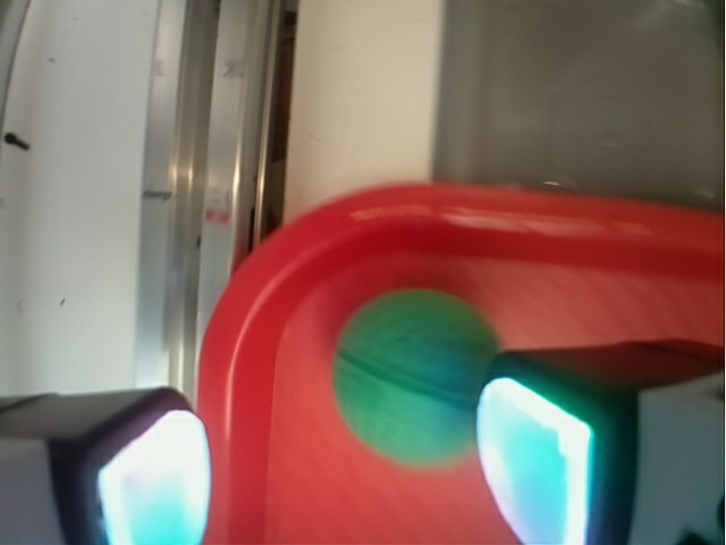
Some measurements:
Prompt: Along the viewing direction, how far away is the spot at pixel (259, 232) (mm)? No need to be exact. Reply in plain English.
Response: Looks like 110 mm.

Prompt: Estimate depth: the spot at pixel (131, 233). Measure in mm. No need to be exact. Reply in plain English.
Response: About 127 mm.

Prompt: I'd like the distance from the camera to the spot at pixel (678, 301). Measure in mm. No need to be exact. Reply in plain English.
Response: Maybe 101 mm.

Prompt: The spot at pixel (674, 147) is how far from the camera (mm)? No need to be exact. Reply in plain English.
Response: That's 105 mm.

Prompt: Depth reading at the spot at pixel (203, 34) (mm)? No need to be exact. Reply in plain English.
Response: Depth: 100 mm.

Prompt: Where along the depth axis is the spot at pixel (630, 67), counting from the camera (mm)? No need to be exact. Reply in plain English.
Response: Approximately 105 mm.

